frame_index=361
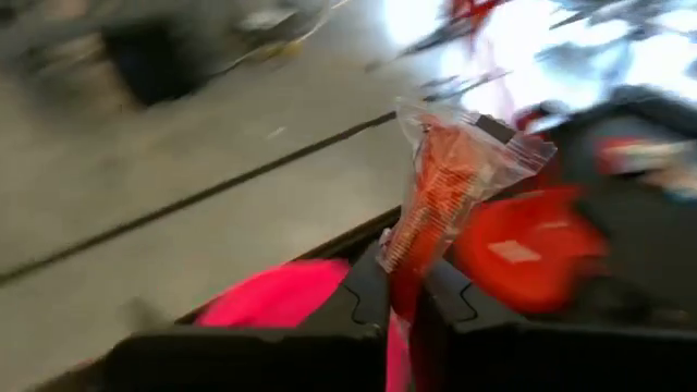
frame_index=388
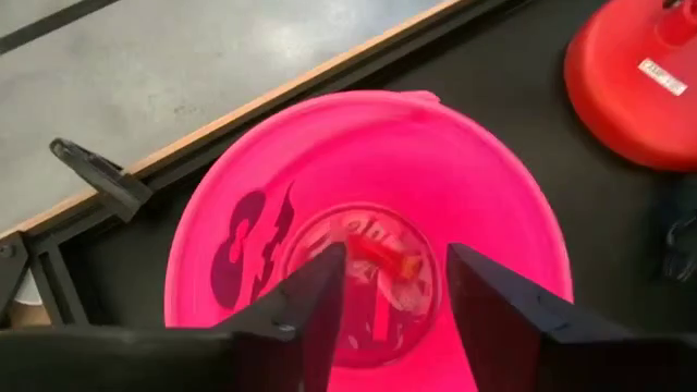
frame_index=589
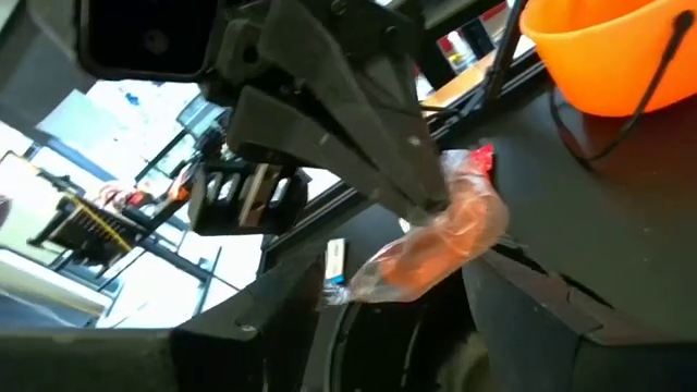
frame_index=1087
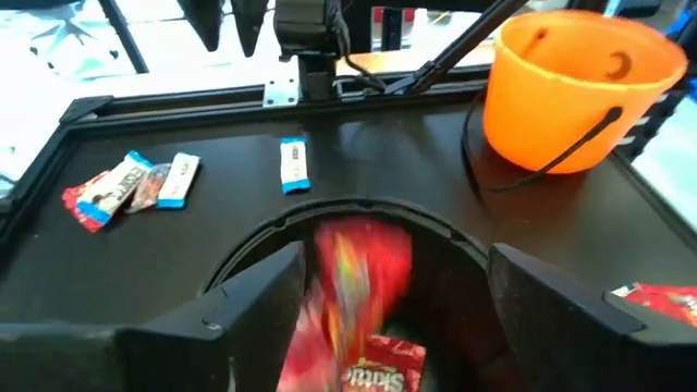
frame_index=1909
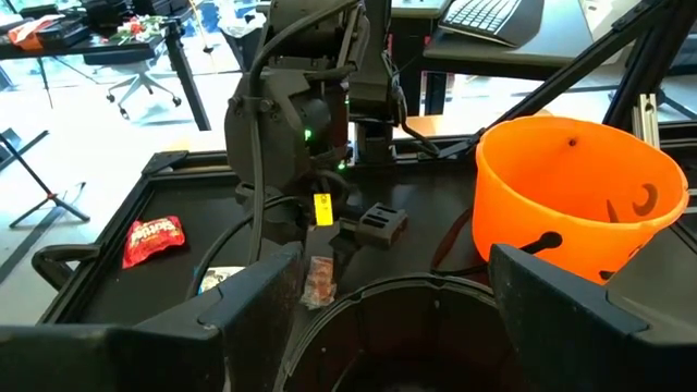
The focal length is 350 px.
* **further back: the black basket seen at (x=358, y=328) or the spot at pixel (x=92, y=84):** The spot at pixel (x=92, y=84).
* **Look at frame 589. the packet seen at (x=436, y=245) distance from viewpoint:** 0.10 meters.
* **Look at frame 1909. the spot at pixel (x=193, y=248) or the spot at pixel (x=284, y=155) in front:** The spot at pixel (x=284, y=155).
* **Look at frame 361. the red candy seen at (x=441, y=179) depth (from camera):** 0.08 meters.
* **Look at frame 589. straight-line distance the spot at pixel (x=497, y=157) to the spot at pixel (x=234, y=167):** 0.41 meters.
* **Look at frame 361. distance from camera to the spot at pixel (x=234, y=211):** 1.65 meters.
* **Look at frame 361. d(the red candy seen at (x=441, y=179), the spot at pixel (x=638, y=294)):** 0.41 meters.
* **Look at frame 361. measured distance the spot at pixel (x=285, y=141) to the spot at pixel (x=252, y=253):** 0.78 meters.
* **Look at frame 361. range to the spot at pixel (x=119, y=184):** 1.83 meters.
